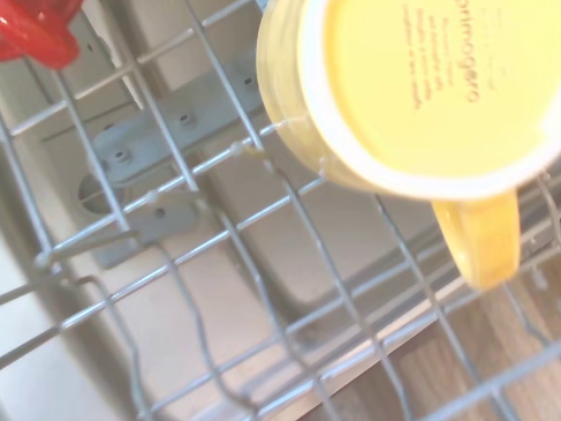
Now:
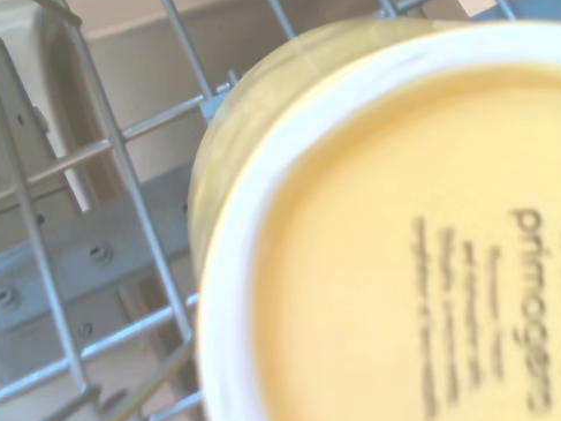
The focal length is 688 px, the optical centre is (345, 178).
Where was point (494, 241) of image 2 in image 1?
[444, 14]
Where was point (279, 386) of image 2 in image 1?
[341, 92]
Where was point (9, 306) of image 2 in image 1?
[125, 161]
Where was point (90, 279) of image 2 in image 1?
[182, 139]
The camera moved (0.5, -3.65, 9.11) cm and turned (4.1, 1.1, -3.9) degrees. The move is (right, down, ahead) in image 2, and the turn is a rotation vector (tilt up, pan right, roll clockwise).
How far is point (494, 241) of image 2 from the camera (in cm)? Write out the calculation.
Same point in image 1: (444, 14)
Lens distortion: small
Corrected for the turn = (444, 14) rotated by (-4.1, -1.1, 3.9) degrees = (438, 72)
Parallax in y = 72 - 241 = -169 px
Pixels from centre = 72 - 178 = -106 px
Depth = (focal length · move down - pixels from centre · move ahead) / parallax = (688 · (-3.65) - (-106) · 9.11) / (-169) = (-2511.2 - (-965.66)) / (-169) = -1545.54 / (-169) = 9.1 cm
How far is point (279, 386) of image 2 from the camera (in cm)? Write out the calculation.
Same point in image 1: (341, 92)
Lens distortion: small
Corrected for the turn = (341, 92) rotated by (-4.1, -1.1, 3.9) degrees = (332, 141)
Parallax in y = 141 - 386 = -245 px
Pixels from centre = 141 - 178 = -37 px
Depth = (focal length · move down - pixels from centre · move ahead) / parallax = (688 · (-3.65) - (-37) · 9.11) / (-245) = (-2511.2 - (-337.07)) / (-245) = -2174.13 / (-245) = 8.9 cm
